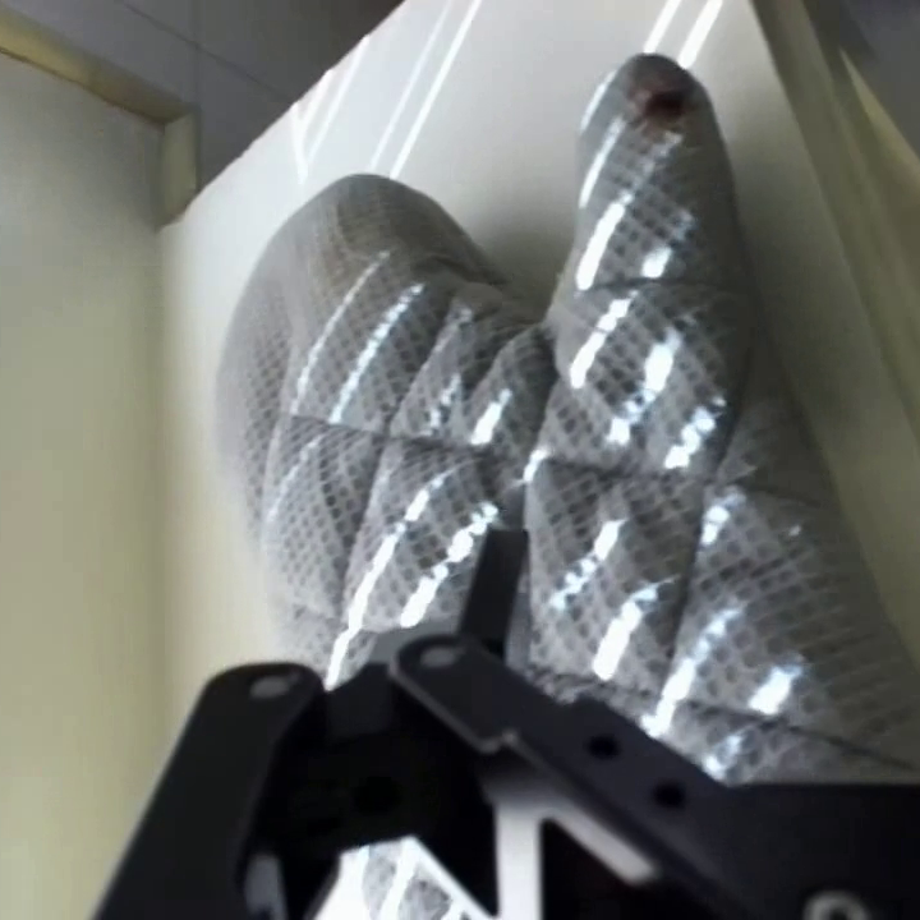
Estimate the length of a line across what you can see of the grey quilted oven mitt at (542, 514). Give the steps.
Actual span ≈ 14.2 cm
Endpoints: (280, 617), (797, 415)
Span in the image = √((797 - 280)² + (617 - 415)²) = 555 px
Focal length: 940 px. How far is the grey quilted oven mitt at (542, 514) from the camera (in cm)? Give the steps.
Distance = focal length × actual span / span in the image = 940 × 14.2 / 555 = 24.1 cm
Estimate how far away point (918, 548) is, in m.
0.211
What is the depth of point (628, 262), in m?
0.218
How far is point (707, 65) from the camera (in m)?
0.278
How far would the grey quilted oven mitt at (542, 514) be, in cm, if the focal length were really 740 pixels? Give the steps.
Distance = focal length × actual span / span in the image = 740 × 14.2 / 555 = 18.9 cm
